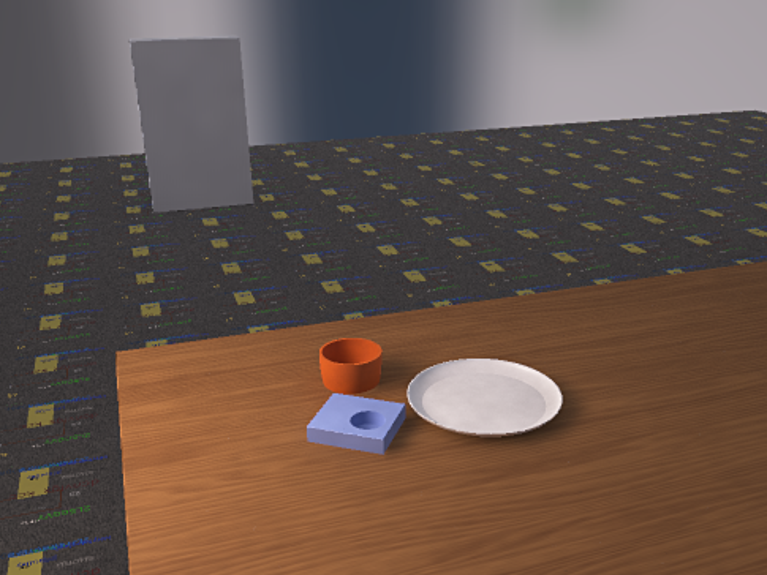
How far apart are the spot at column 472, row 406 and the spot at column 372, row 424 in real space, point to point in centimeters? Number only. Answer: 11
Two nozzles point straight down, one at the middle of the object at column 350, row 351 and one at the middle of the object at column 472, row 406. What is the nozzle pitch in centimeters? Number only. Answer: 16
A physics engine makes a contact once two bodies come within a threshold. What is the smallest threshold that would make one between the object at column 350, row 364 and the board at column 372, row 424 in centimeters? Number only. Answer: 3
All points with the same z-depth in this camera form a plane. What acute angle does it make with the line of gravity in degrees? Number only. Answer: 22
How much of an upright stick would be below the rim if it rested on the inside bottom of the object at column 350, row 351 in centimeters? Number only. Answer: 3
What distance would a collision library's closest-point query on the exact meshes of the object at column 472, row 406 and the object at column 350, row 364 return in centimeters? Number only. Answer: 4
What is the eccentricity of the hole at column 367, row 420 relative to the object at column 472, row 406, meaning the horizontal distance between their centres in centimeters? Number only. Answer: 14
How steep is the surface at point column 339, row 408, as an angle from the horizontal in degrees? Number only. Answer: 0
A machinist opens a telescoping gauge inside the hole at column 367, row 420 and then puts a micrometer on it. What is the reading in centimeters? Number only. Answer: 4
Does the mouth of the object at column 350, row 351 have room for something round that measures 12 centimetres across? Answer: No
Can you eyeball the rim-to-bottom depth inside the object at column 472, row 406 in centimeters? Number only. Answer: 1
